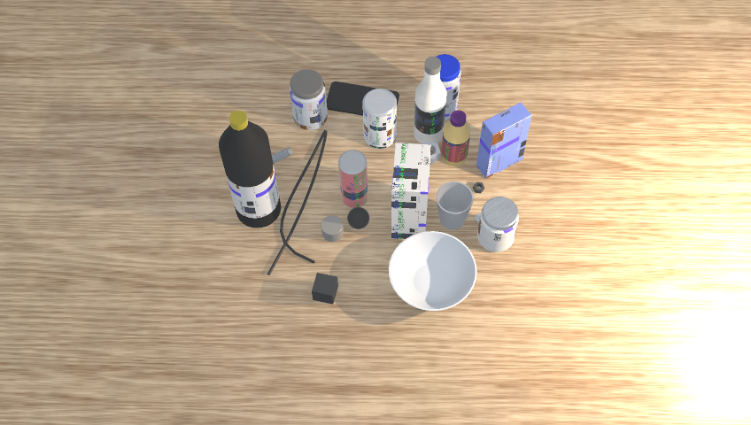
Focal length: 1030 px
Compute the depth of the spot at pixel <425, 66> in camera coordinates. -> ~1.88 m.
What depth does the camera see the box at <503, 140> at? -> ~1.93 m.
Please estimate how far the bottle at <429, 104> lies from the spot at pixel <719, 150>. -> ~0.60 m.
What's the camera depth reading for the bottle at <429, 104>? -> ~1.94 m.
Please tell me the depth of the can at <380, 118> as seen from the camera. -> ~1.96 m.
